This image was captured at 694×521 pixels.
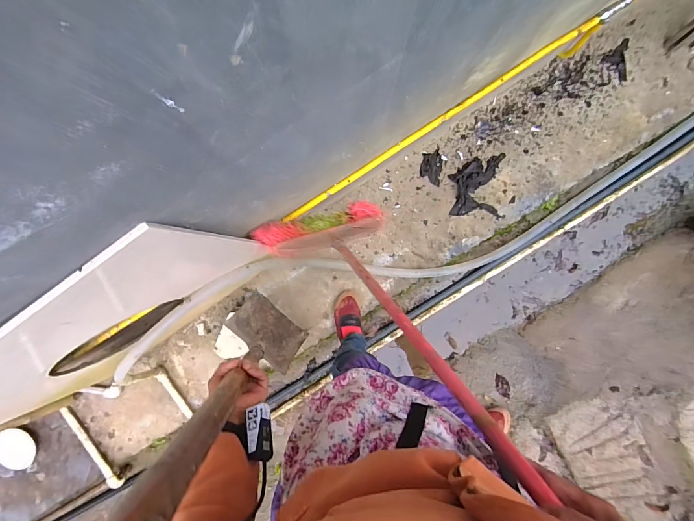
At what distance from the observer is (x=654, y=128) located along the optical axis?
1270 mm

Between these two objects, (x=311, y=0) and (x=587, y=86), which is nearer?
(x=311, y=0)

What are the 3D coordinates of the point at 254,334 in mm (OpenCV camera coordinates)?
(-290, 231, 1138)

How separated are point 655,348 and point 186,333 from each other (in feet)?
5.285

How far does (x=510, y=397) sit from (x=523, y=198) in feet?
2.328

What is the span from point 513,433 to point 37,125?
1443 mm

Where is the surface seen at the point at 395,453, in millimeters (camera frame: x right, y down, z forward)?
(49, 194, 365)

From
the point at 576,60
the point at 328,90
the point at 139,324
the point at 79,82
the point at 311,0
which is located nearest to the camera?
the point at 79,82

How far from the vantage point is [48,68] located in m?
0.198

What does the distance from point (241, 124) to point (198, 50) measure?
0.134 m

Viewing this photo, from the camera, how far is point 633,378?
3.882 ft

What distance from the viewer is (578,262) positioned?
1.376m

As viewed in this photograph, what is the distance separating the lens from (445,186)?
1291 millimetres

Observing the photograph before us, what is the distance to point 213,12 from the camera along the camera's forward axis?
0.230 metres

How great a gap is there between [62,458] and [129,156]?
1711mm

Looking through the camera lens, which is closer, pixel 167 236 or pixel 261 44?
pixel 261 44

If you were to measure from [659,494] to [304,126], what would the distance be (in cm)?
155.6

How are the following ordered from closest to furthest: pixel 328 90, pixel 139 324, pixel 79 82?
pixel 79 82 < pixel 328 90 < pixel 139 324

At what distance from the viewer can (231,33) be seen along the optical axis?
25.5 cm

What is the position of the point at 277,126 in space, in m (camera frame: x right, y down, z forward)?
(-0.085, -0.164, 0.442)

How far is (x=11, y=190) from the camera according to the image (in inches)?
10.69

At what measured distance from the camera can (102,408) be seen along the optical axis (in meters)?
1.402

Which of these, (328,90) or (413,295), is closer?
(328,90)
